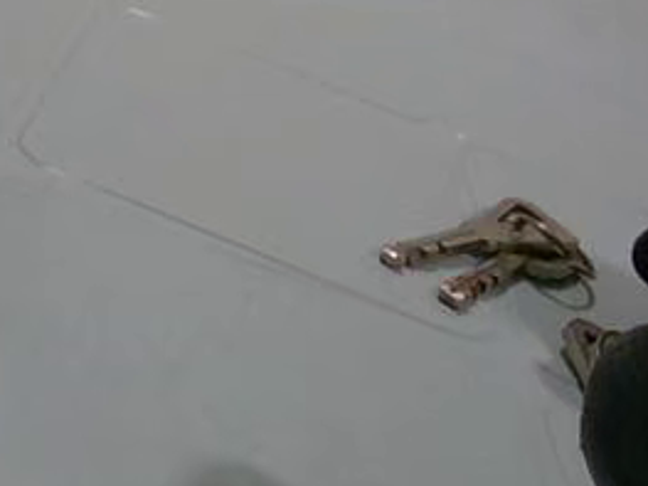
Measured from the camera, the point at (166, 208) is 19.3 cm away.
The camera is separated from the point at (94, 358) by 15.0 cm.
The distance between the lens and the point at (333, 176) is 22.9 cm.
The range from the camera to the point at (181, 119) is 22.6 cm.
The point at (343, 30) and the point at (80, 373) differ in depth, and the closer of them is the point at (80, 373).
